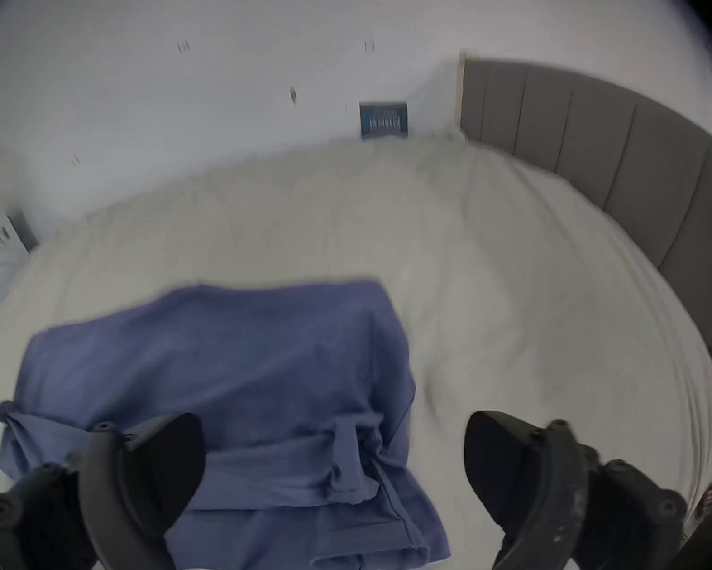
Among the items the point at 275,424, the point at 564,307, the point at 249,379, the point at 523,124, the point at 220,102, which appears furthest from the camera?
the point at 220,102

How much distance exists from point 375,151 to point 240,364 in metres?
0.64

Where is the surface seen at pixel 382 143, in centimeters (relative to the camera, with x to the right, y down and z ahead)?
(8.6, -43.7, 71.9)

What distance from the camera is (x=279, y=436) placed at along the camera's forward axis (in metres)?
0.18

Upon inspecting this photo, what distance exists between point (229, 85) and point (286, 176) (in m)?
0.49

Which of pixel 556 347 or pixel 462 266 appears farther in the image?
pixel 462 266

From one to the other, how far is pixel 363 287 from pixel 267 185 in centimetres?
39.0

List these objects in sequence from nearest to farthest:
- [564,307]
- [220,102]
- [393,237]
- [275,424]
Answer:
[275,424] < [564,307] < [393,237] < [220,102]

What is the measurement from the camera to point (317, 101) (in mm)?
734

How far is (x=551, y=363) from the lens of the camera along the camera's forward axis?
0.20 m

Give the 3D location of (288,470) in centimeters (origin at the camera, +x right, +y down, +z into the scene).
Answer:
(-4.8, 13.7, 15.4)

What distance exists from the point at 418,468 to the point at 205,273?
1.104ft

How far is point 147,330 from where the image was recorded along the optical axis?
0.765ft

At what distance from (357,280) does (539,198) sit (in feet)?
1.32

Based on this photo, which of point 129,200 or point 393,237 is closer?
point 393,237

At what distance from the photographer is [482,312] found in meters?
0.25

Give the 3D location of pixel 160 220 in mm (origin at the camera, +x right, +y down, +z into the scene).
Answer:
(-442, -151, 460)

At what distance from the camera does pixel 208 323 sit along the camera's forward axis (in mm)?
241

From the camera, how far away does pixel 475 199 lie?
408mm

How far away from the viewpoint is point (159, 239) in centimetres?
39.5

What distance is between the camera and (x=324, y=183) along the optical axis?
49.2 centimetres

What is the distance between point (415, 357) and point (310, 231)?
0.23 meters

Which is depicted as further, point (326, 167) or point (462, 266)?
point (326, 167)
